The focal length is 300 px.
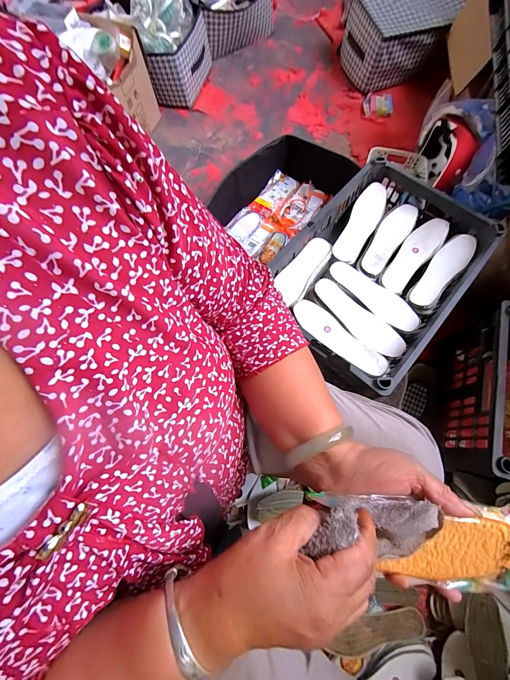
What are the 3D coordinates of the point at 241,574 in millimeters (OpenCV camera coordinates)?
(-9, 144, 181)

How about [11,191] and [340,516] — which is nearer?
[11,191]

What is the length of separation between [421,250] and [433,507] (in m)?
0.638

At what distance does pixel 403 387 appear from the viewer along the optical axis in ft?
2.532

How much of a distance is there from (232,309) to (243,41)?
1.876 meters

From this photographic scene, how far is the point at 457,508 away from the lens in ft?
0.774

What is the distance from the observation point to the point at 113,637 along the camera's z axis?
7.48 inches

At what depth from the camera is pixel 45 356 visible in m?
0.142

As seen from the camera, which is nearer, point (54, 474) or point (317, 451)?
point (54, 474)

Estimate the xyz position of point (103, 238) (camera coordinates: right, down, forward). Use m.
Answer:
(-0.080, -0.054, 0.157)

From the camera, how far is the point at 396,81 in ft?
3.848

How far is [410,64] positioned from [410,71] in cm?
2.5

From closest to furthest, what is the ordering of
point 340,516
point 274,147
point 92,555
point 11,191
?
point 11,191 < point 92,555 < point 340,516 < point 274,147

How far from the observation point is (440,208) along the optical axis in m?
0.705

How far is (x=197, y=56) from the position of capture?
1238mm

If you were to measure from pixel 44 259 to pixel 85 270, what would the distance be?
17 millimetres

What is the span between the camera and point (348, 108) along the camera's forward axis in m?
1.205

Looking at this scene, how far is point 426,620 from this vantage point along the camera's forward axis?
65.7 centimetres

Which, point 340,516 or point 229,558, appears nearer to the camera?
point 229,558

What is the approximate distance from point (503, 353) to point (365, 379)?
28.9 centimetres

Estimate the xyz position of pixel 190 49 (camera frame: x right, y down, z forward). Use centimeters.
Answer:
(-25.9, -117.6, 119.8)

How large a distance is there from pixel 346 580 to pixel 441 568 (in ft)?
0.442

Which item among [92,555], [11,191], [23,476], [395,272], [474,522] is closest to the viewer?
[11,191]
